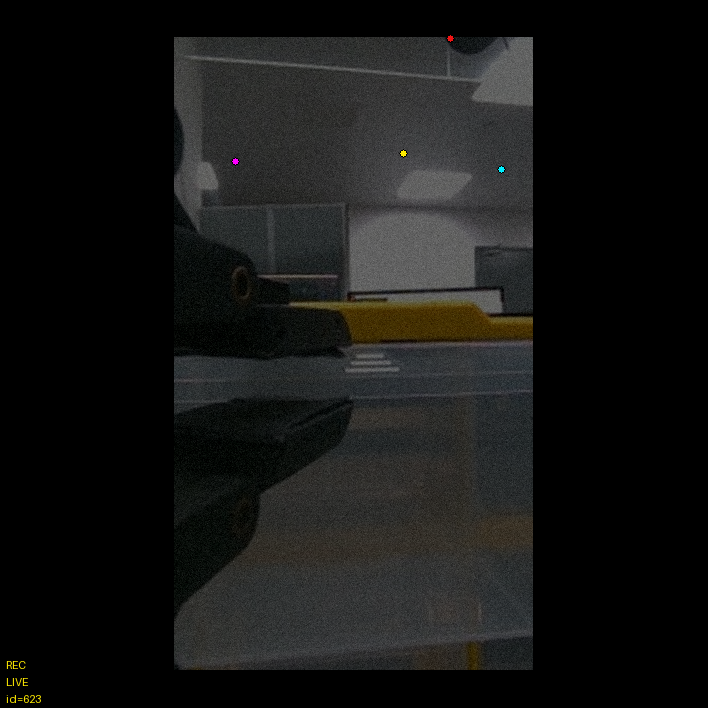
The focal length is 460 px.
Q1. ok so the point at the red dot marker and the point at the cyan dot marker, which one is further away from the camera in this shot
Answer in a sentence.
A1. The point at the cyan dot marker is more distant.

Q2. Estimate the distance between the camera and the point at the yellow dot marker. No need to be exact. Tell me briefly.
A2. Roughly 3.2m.

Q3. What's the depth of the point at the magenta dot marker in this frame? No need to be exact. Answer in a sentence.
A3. Its depth is about 3.0m.

